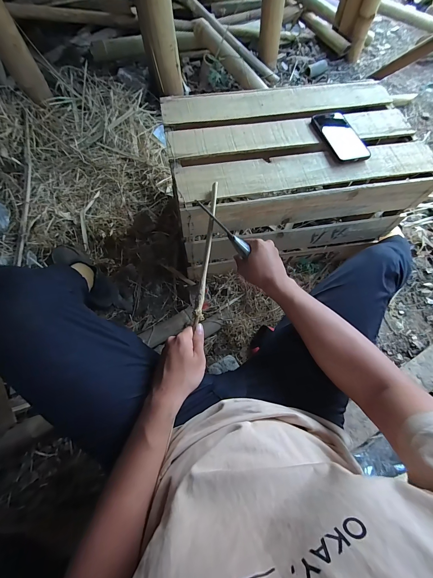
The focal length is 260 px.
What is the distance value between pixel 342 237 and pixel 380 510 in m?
0.64

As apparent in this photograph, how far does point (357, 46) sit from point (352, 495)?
1.93 m

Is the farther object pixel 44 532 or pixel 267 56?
pixel 267 56

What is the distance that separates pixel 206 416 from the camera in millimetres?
389

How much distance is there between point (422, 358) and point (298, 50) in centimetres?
164.4

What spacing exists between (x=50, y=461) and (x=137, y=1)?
5.120 ft

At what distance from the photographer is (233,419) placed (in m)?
0.37

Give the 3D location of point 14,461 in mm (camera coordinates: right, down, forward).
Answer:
(-469, 398, 597)

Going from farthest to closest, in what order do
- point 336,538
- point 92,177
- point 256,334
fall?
point 92,177 > point 256,334 > point 336,538

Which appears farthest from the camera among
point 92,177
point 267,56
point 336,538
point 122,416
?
point 267,56

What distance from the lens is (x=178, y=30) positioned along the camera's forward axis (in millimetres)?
1220

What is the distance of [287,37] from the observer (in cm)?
137.6

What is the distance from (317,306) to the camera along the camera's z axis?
440 millimetres

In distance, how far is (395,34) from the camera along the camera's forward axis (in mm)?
1652

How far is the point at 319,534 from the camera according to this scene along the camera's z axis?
0.657 ft

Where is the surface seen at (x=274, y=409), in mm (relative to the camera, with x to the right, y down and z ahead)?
(87, 179, 384)

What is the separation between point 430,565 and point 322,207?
575mm

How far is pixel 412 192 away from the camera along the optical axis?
1.933 feet

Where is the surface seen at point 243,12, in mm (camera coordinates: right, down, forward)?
(147, -1511, 1408)

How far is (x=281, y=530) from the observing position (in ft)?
0.73

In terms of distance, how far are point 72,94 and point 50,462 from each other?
4.142ft

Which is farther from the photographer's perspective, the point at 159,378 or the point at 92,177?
the point at 92,177

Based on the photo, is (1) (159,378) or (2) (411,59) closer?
(1) (159,378)
